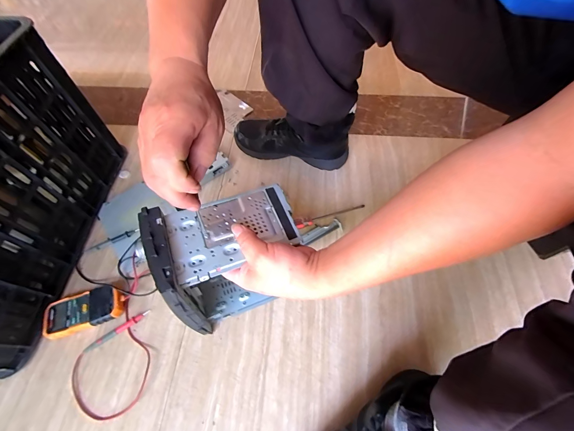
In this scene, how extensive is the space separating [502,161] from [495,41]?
16.6cm

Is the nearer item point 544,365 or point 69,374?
point 544,365

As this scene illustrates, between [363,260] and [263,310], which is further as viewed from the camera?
[263,310]

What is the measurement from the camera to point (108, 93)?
0.758 metres

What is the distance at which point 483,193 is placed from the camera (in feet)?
0.684

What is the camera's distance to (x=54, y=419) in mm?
403

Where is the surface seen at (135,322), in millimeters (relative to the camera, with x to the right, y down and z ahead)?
(-257, 182, 460)

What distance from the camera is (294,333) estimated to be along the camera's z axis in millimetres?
450

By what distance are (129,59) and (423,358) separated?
42.89 inches

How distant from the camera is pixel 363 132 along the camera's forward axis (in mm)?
665

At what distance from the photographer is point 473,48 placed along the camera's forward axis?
0.293m

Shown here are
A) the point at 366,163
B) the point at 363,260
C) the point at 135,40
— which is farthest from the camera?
the point at 135,40

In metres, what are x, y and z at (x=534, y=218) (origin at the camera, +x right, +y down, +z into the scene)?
(0.179, 0.002, 0.196)

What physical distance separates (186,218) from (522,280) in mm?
581

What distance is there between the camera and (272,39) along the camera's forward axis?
42.1cm

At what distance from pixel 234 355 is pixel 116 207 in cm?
39.6

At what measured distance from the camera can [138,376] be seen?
0.419 metres

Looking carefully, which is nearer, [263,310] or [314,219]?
[263,310]

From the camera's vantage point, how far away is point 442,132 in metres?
0.657

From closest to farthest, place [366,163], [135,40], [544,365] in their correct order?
1. [544,365]
2. [366,163]
3. [135,40]

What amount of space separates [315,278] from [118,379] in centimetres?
37.8

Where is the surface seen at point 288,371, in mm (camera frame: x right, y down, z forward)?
(2, 244, 424)

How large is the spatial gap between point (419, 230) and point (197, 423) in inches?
16.25
